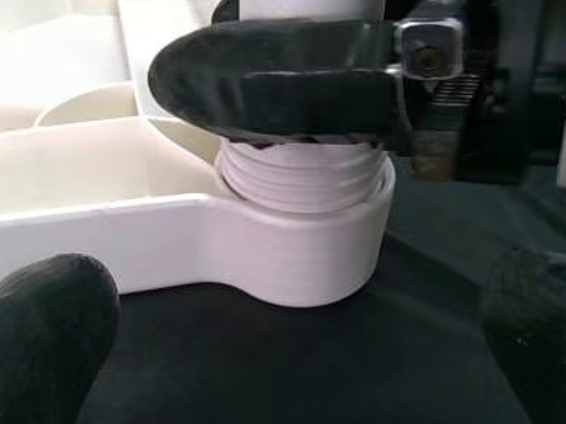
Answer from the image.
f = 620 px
[request] Give the depth of the surface at (429, 302) relative to the camera.
[reply] 17.3 cm.
[request] Estimate depth: the threaded corner socket seen at (304, 225).
[reply] 14.6 cm.
[request] Depth to the surface at (203, 234), please.
[reply] 15.3 cm.
[request] I need to know if the surface at (535, 132) is closer than 15 cm to the camera.
[reply] Yes.
[request] The surface at (553, 85) — depth?
[reply] 11.1 cm.
